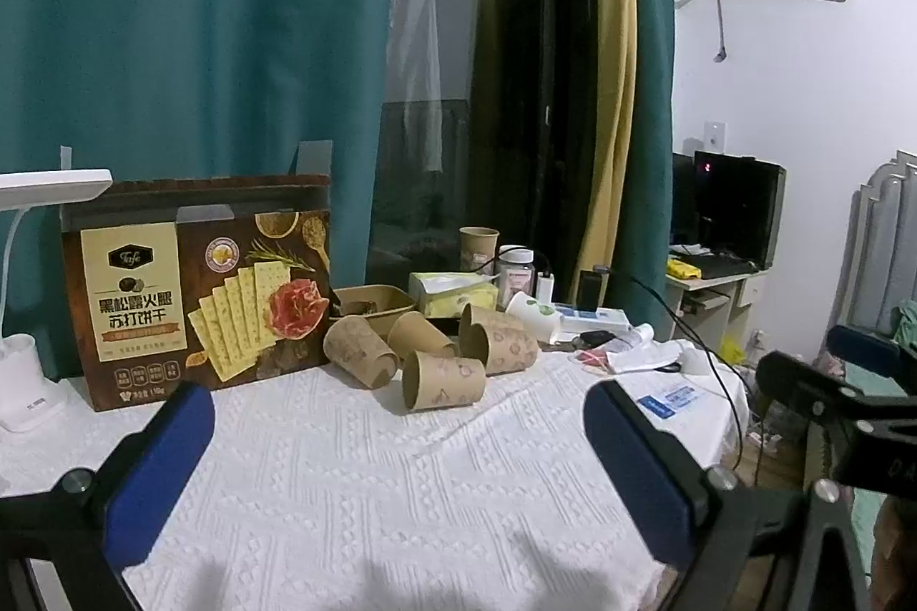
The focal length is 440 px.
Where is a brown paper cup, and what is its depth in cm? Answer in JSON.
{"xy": [431, 380], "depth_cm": 46.8}
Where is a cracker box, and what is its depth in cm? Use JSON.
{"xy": [201, 280], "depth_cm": 46.2}
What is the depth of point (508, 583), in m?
0.257
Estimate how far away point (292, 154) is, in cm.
62.0
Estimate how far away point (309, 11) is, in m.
0.543
